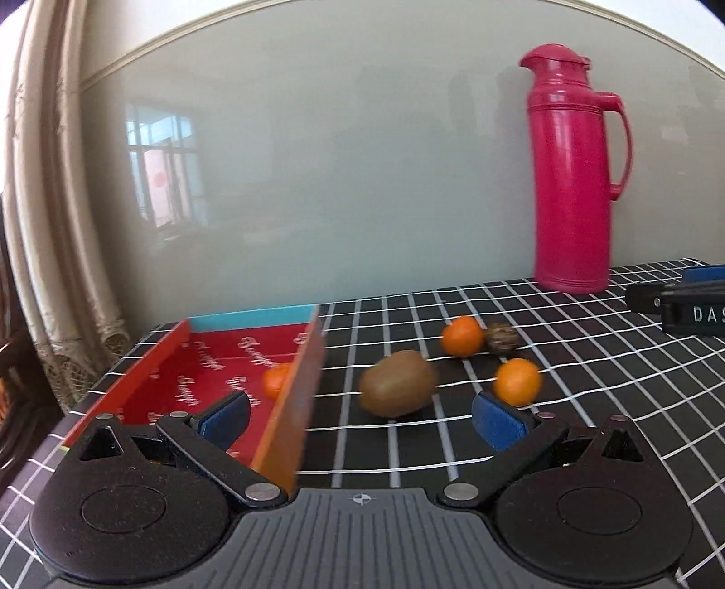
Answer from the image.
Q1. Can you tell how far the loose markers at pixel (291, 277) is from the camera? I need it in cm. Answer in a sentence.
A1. No loose markers in view, so I can't say.

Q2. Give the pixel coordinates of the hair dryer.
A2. I'd need a view that shows the hair dryer, and this one doesn't.

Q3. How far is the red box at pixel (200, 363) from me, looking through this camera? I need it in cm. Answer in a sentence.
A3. The camera sees the red box at pixel (200, 363) at a depth of 38.6 cm.

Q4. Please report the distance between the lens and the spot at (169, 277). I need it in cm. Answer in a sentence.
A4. From the viewpoint of this photo, the spot at (169, 277) is 56.7 cm away.

